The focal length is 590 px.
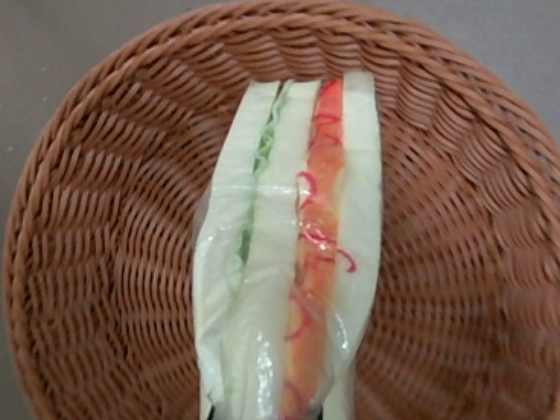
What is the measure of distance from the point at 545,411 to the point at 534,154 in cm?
11.5

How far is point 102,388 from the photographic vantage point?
0.337 metres

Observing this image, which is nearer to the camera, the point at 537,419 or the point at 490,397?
the point at 537,419

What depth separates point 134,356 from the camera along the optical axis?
350 mm

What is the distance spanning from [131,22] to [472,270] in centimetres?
23.4

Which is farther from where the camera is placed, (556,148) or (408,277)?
(408,277)

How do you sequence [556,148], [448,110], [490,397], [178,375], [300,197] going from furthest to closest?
[178,375] > [490,397] > [448,110] > [556,148] > [300,197]

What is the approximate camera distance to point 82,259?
13.20 inches

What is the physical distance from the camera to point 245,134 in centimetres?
19.3

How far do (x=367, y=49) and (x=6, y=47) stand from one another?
226mm

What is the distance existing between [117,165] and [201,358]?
0.199 meters

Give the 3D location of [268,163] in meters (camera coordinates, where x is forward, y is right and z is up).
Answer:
(0.183, -0.003, 0.014)

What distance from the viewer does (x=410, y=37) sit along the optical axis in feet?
0.829

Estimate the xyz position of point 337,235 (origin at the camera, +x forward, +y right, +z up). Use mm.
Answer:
(165, 16, -7)

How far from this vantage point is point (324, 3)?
10.26 inches

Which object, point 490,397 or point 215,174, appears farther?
point 490,397

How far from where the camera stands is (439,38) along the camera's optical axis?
0.817 ft

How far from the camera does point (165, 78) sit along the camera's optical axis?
295mm

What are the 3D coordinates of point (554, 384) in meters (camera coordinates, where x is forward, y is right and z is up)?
(0.254, 0.122, -0.078)

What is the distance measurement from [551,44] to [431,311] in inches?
5.89

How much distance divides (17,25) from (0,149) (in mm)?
75

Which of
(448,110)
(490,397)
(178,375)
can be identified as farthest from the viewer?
(178,375)

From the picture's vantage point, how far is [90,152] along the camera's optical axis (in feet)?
1.025
